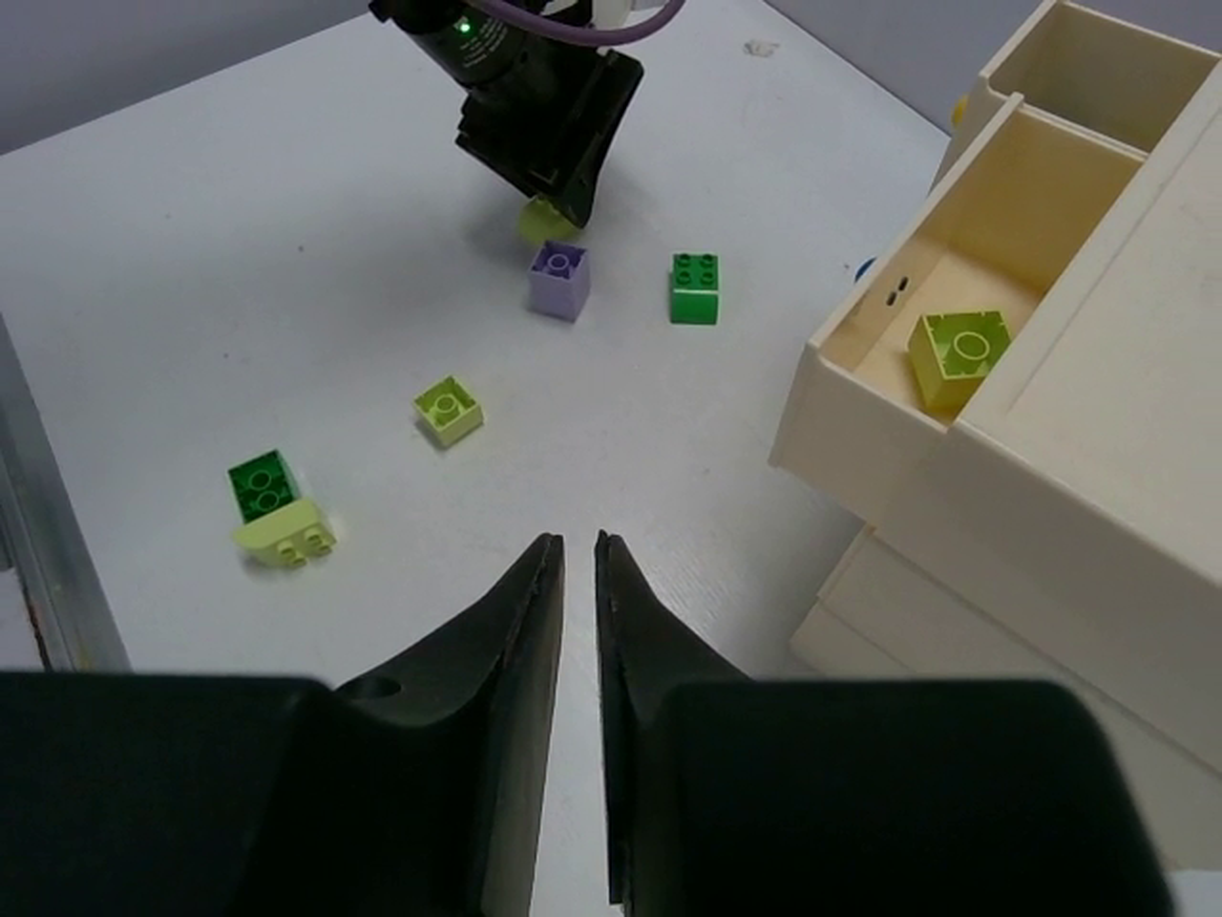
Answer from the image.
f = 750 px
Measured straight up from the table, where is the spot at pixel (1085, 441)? 23.8 centimeters.
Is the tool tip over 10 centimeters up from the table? Yes.
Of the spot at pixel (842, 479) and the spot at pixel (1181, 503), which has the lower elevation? The spot at pixel (842, 479).
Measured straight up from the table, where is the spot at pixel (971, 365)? 18.5 centimeters.
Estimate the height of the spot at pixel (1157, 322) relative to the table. 23.7 centimeters.
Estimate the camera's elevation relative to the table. 41.7 centimeters.
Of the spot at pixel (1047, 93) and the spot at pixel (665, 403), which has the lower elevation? The spot at pixel (665, 403).
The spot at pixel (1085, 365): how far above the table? 23.8 centimeters.
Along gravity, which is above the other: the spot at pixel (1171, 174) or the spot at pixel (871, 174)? The spot at pixel (1171, 174).
